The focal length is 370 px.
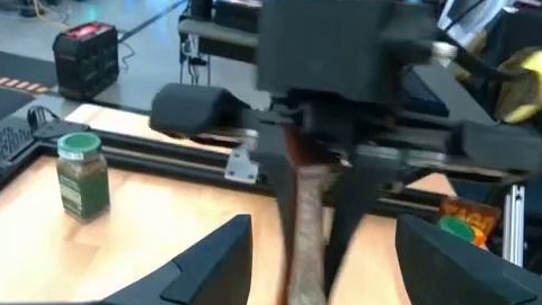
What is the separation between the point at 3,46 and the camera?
2847 mm

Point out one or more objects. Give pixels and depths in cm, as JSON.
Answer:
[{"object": "packet", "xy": [303, 261], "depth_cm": 14.9}]

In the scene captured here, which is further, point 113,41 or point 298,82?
point 113,41

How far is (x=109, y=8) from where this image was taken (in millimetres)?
4001

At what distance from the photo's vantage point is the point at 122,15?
389.9 centimetres

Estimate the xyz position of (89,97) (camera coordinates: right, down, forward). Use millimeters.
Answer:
(-1158, -350, 2407)

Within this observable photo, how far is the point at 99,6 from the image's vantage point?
401.8 centimetres

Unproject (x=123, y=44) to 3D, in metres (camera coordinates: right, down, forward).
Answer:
(-1.297, -0.949, 3.331)

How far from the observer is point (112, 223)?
1.561 feet

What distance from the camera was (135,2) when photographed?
14.290 feet

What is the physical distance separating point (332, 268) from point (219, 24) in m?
0.772

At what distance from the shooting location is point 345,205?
0.170 metres

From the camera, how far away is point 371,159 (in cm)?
16.5

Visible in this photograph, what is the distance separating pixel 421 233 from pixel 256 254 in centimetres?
40.8

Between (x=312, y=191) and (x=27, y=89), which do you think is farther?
(x=27, y=89)

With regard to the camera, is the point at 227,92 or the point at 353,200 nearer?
the point at 353,200

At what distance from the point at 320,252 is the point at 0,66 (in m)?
3.093

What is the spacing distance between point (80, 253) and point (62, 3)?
4.324m
